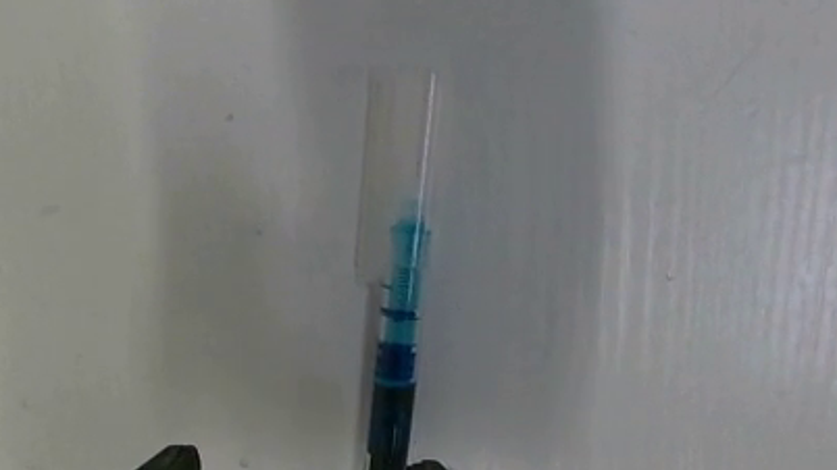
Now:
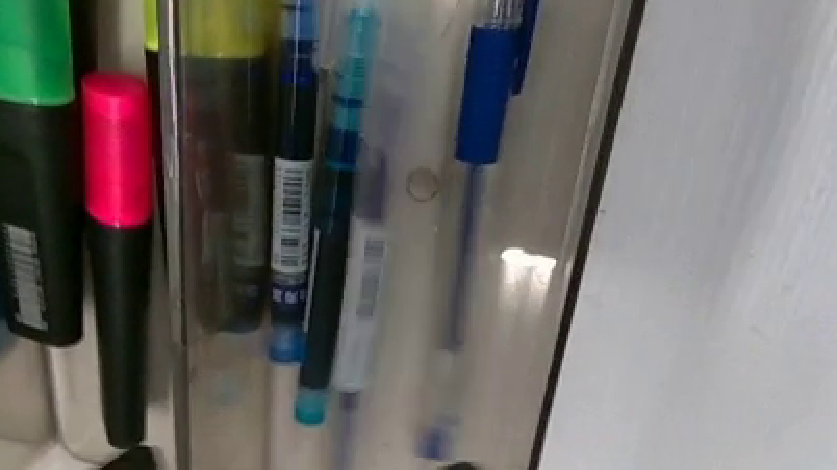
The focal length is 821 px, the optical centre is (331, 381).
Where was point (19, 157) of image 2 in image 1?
out of view
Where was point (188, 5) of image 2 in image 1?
out of view
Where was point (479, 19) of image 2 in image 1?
out of view
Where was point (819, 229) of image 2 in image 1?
out of view
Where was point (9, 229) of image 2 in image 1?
out of view
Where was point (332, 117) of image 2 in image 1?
out of view
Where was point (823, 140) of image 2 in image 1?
out of view
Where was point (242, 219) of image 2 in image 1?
out of view
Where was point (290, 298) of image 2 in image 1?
out of view
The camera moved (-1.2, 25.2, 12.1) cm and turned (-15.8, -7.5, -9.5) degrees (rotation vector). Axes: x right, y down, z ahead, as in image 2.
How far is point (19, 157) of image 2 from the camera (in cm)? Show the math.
Same point in image 1: out of view, so can't triangulate
Depth: about 19.9 cm
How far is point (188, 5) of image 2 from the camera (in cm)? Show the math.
Same point in image 1: out of view, so can't triangulate
Depth: about 18.1 cm
